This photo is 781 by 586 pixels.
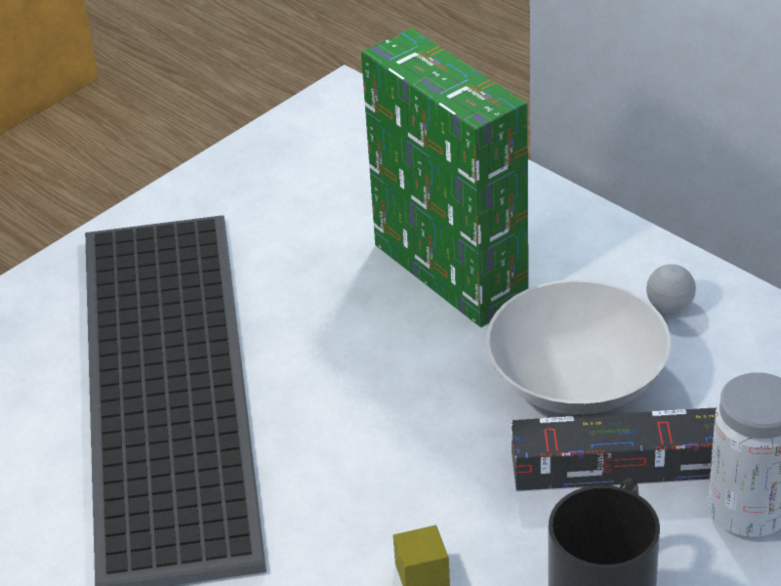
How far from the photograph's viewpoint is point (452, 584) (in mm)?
1449

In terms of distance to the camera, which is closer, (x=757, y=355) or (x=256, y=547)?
(x=256, y=547)

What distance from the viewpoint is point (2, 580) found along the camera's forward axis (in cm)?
147.5

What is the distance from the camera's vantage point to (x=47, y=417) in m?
1.609

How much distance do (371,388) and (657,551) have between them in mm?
344

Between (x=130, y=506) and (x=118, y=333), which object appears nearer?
(x=130, y=506)

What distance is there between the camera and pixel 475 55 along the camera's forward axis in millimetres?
3636

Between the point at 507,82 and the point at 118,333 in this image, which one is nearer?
the point at 118,333

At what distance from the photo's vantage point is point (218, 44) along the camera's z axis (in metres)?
3.709

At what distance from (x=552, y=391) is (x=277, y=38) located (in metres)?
2.223

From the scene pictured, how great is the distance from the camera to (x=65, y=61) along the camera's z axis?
3553 millimetres

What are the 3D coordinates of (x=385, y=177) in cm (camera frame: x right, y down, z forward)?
(-0.5, -10.2, 168.4)

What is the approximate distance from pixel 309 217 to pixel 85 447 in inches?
13.49

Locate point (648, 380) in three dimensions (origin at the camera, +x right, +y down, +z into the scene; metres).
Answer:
(0.208, 0.070, 1.539)

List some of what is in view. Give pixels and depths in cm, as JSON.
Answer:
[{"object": "mug", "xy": [603, 538], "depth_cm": 142.6}, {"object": "ball", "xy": [671, 288], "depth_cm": 163.9}]

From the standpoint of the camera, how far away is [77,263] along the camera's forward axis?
176.2 centimetres

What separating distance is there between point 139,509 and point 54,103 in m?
2.185

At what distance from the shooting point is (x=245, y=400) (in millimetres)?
1594
